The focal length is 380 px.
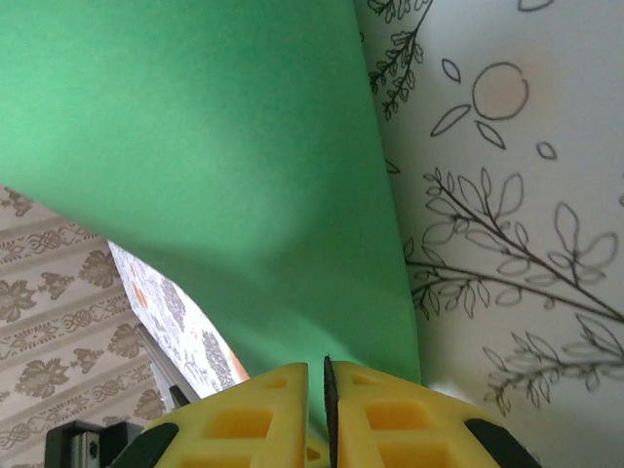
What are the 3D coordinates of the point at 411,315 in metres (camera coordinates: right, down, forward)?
(0.022, 0.019, 0.086)

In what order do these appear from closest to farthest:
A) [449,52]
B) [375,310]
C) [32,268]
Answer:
[449,52] → [375,310] → [32,268]

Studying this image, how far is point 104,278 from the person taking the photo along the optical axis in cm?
65.4

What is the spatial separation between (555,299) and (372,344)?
0.132 feet

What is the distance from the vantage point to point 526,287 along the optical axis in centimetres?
6.7

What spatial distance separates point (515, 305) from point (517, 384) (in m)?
0.018

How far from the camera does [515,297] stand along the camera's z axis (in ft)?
0.227

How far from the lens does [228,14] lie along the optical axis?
6.5 cm

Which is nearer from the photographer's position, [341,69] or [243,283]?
[341,69]

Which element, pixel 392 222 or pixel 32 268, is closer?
pixel 392 222

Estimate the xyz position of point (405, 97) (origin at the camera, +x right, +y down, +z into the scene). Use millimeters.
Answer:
(18, -27, 74)

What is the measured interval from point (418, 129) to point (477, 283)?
1.28 inches

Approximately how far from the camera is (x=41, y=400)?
61.4cm

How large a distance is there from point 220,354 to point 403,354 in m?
0.195

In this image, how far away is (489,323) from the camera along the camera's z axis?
2.98 inches

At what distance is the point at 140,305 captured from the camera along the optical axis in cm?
53.2

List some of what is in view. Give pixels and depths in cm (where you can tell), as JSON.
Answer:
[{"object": "tabletop", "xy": [507, 245], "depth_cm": 6.7}, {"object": "patterned wall", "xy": [49, 293], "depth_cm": 60.8}, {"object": "green paper sheet", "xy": [215, 166]}]

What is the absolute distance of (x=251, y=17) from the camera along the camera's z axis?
0.066 m
